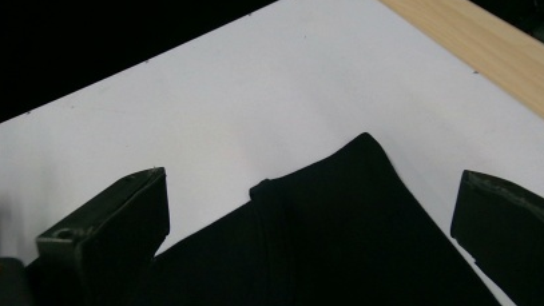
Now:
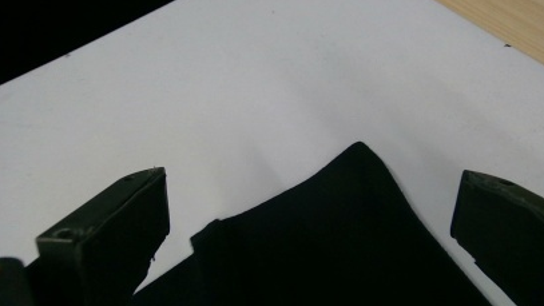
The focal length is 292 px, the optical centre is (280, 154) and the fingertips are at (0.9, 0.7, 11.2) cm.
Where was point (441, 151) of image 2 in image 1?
[422, 143]
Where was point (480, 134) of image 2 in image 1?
[450, 133]
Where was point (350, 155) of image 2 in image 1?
[358, 142]
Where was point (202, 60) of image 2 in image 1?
[251, 70]
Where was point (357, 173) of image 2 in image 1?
[363, 156]
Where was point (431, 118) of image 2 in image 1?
[416, 120]
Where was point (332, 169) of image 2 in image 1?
[344, 152]
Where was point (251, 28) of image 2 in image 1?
[289, 48]
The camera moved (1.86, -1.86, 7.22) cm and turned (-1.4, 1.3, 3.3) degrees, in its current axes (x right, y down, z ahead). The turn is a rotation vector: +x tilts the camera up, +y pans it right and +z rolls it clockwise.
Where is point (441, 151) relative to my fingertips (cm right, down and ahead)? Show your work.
Match in image 1: (422, 143)
Lens distortion: small
With the camera's turn undone = (422, 143) rotated by (1.4, -1.3, -3.3) degrees = (413, 128)
Disparity in x = 413 - 441 = -28 px
Pixels from centre = 413 - 280 = 133 px
Depth = (focal length · move right - pixels from centre · move ahead) / disparity = (292 · 1.86 - 133 · 7.22) / (-28) = (543.12 - 960.26) / (-28) = -417.14 / (-28) = 14.9 cm
Right of the camera = (x - centre x) · depth / focal length = (441 - 280) · 14.9 / 292 = 8.2 cm
Down from the camera = (y - centre y) · depth / focal length = (151 - 154) · 14.9 / 292 = -0.2 cm
Offset = (right, down, depth) - fingertips = (8.2, -0.2, 14.9) - (0.9, 0.7, 11.2) = (7.3, -0.9, 3.7) cm
Between the fingers? no
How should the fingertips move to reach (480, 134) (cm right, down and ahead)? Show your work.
Match in image 1: (450, 133)
Lens distortion: small
With the camera's turn undone = (450, 133) rotated by (1.4, -1.3, -3.3) degrees = (440, 117)
Disparity in x = 440 - 480 = -40 px
Pixels from centre = 440 - 280 = 160 px
Depth = (focal length · move right - pixels from centre · move ahead) / disparity = (292 · 1.86 - 160 · 7.22) / (-40) = (543.12 - 1155.2) / (-40) = -612.08 / (-40) = 15.3 cm
Right of the camera ≈ 10.6 cm
Down from the camera ≈ -1.1 cm
Offset = (right, down, depth) - fingertips = (10.6, -1.1, 15.3) - (0.9, 0.7, 11.2) = (9.7, -1.8, 4.1) cm
Between the fingers? no
